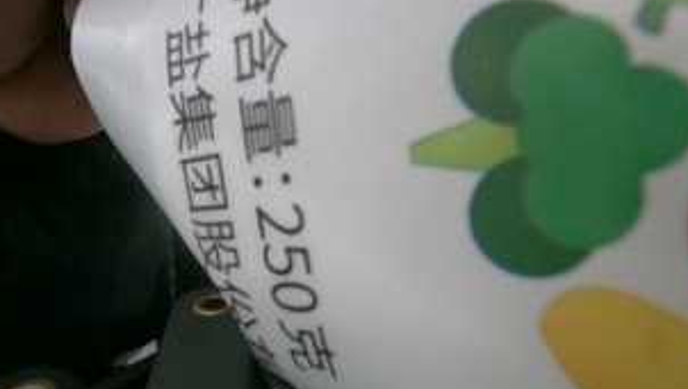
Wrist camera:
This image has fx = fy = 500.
what is distance of pixel (418, 210) to the camera
Reply in plain English. -> Around 2.2 inches.
Please determine how far apart pixel (472, 21) and pixel (269, 310) are. Reply in plain English. -> It comes to 1.7 inches.
Find the depth of pixel (190, 199). Reply in plain English. -> I'd estimate 2.7 inches.
Kindly provide the distance between pixel (484, 167) and pixel (418, 210). Reply in plain English. -> Best guess: 0.3 inches.
From where this photo was taken, how far away is pixel (484, 167)? Reply in plain English. -> Maybe 2.0 inches.
Let me know the depth of pixel (411, 303). Reply in plain English. -> Pixel (411, 303) sits about 2.3 inches away.
